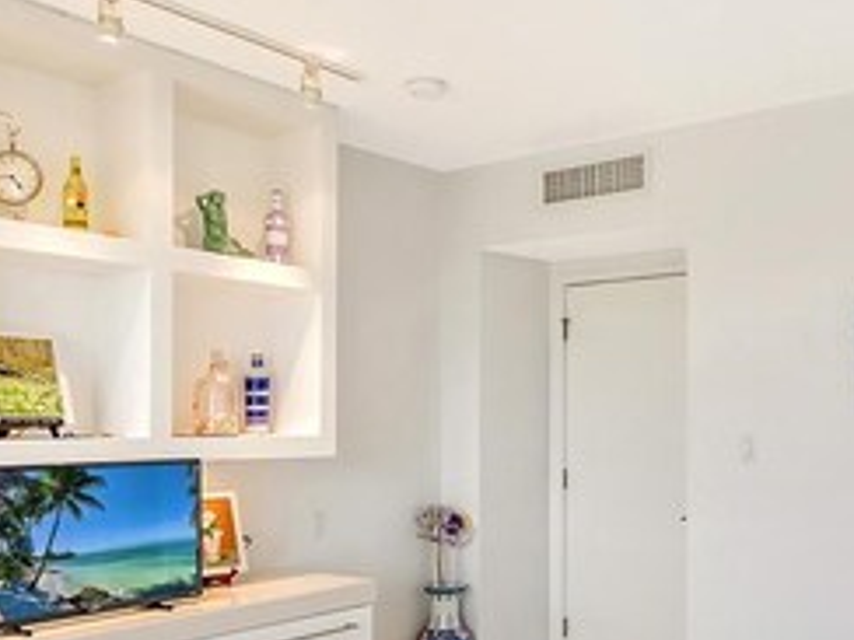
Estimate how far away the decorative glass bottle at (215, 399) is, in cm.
373.2
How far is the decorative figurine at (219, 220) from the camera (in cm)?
361.3
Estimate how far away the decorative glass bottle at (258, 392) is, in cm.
389.8
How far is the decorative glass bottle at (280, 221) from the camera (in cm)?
383.4
